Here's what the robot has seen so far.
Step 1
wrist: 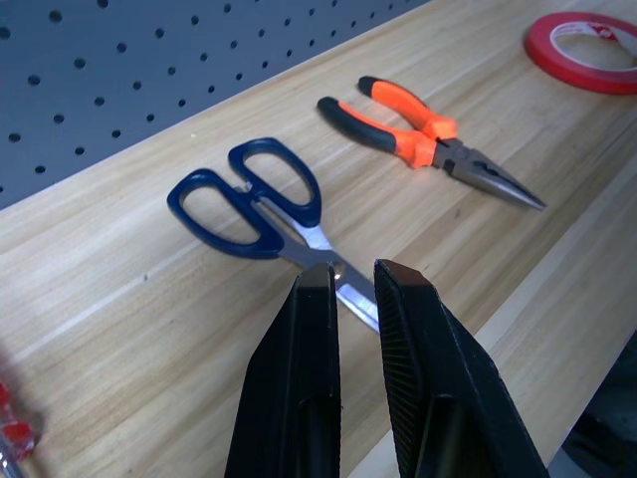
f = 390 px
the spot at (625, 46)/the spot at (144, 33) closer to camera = the spot at (144, 33)
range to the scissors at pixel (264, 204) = 24 cm
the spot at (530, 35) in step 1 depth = 33 cm
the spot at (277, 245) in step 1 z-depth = 21 cm
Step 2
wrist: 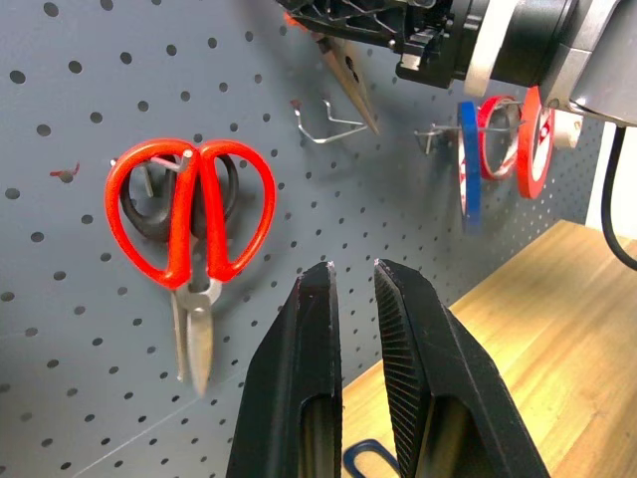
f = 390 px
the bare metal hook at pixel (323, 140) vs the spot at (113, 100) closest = the spot at (113, 100)
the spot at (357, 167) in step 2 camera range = 31 cm
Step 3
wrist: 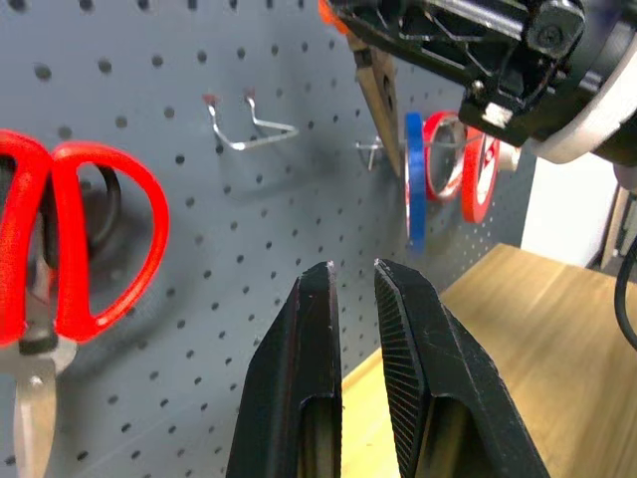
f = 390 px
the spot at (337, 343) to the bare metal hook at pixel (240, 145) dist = 18 cm
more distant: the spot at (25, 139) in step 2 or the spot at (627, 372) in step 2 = the spot at (627, 372) in step 2
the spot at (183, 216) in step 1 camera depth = 22 cm
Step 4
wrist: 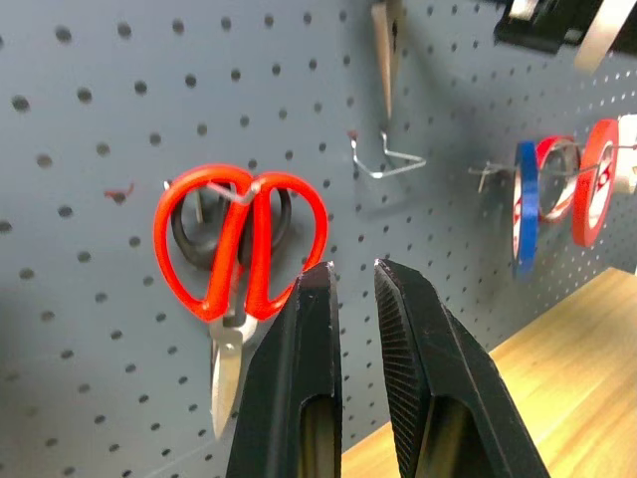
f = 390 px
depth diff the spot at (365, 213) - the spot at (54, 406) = 7 cm
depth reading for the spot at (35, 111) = 17 cm
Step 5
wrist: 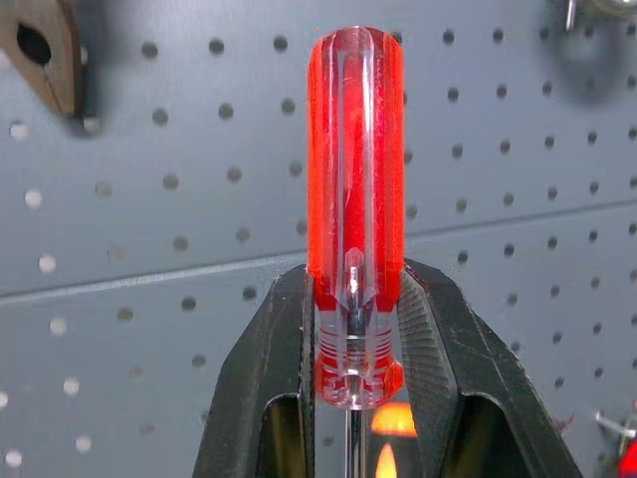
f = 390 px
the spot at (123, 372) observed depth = 17 cm
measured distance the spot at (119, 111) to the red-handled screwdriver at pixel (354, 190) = 12 cm
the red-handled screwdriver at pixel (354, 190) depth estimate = 9 cm
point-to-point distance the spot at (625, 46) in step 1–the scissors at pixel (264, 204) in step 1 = 35 cm
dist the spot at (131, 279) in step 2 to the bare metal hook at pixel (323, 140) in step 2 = 15 cm
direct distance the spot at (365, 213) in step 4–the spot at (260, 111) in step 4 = 11 cm
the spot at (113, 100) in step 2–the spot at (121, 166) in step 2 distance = 4 cm
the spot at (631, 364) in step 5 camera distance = 22 cm
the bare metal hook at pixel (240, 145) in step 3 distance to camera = 23 cm
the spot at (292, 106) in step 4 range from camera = 23 cm
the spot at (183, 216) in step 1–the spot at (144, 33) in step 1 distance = 11 cm
